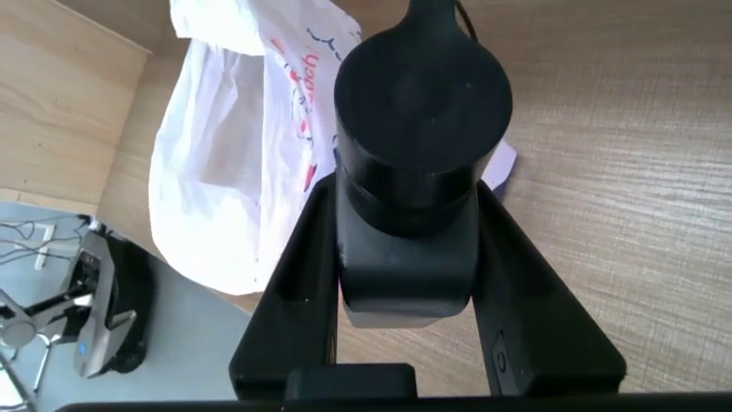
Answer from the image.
Does the spot at [106, 92] fall at a range of less than 900 mm from the camera? Return a boolean.
true
Does the spot at [42, 68] fall at a range of less than 1000 mm from the camera? Return a boolean.
true
Does the spot at [236, 57] fall at a range of less than 400 mm from the camera? Return a boolean.
false
Does the spot at [326, 20] fall at a range of less than 200 mm from the camera? Return a boolean.
false
Does the spot at [65, 72] fall at a range of less than 1100 mm from the camera? Return a boolean.
true
Does the spot at [101, 159] fall at a range of less than 370 mm from the camera? Return a boolean.
false
